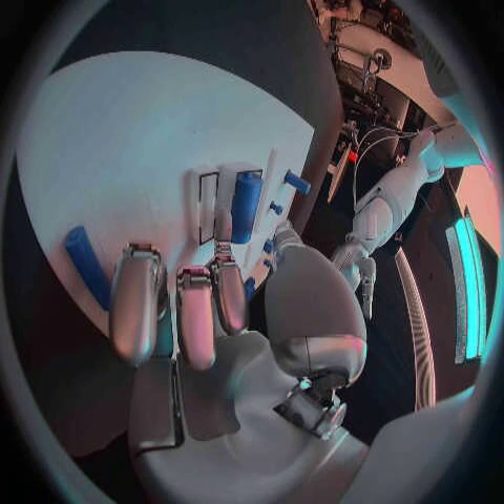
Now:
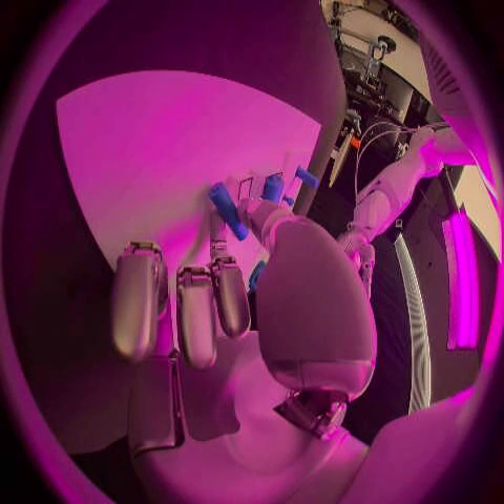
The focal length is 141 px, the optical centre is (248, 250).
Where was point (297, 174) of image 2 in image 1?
[288, 180]
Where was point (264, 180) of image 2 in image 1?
[234, 175]
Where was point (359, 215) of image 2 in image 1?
[358, 226]
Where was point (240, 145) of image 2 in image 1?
[203, 132]
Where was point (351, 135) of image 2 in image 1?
[349, 149]
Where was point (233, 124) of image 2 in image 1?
[190, 105]
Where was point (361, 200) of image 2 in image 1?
[360, 209]
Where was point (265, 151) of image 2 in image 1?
[240, 144]
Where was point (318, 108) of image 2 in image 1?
[310, 108]
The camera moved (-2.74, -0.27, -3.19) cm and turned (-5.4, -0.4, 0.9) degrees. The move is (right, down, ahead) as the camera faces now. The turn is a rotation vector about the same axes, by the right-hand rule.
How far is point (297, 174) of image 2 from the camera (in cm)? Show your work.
Match in image 1: (288, 180)
Lens distortion: too large to triangulate
Depth by eye ≈ 24.1 cm
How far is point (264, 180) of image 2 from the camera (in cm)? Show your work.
Match in image 1: (234, 175)
Lens distortion: too large to triangulate
Depth by eye ≈ 14.2 cm
